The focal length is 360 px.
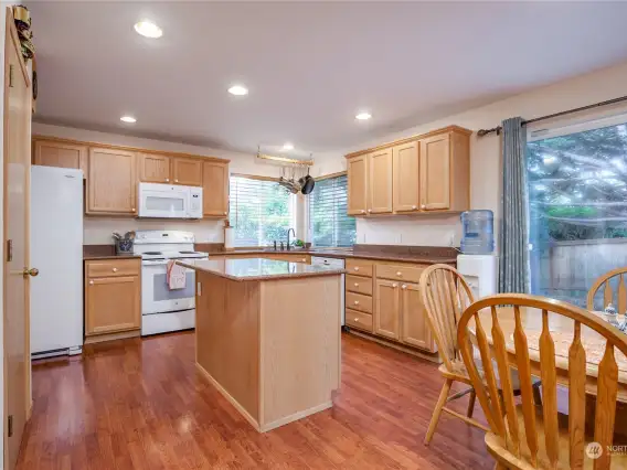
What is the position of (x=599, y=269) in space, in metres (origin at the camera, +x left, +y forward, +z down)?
(-2.32, 2.91, 0.28)

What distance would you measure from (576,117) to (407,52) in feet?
5.27

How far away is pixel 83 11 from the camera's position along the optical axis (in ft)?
6.77

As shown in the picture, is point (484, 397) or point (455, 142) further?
point (455, 142)

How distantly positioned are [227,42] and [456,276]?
2.09 m

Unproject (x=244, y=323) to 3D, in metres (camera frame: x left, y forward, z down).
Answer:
(0.43, 2.25, 0.55)

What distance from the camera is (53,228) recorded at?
3.26 metres

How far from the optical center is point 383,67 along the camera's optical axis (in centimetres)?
274

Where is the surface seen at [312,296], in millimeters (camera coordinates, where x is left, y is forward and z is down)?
(4, 2316, 394)

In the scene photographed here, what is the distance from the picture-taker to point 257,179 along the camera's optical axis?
18.5ft

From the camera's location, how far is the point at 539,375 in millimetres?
1153

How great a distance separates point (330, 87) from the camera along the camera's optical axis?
3130mm

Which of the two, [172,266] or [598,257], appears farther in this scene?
[172,266]

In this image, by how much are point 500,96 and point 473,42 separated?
116 cm

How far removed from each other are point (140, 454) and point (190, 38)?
8.09ft

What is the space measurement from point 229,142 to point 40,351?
316 cm

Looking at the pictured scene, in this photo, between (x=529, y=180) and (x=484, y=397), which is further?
(x=529, y=180)

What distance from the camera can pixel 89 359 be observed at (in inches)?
130

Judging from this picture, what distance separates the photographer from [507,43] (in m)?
2.39

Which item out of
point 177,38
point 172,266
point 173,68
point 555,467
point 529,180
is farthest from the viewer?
point 172,266

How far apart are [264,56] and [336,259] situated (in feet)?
7.99

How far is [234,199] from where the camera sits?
215 inches

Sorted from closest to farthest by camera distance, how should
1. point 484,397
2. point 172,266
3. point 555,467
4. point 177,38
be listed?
point 555,467 → point 484,397 → point 177,38 → point 172,266
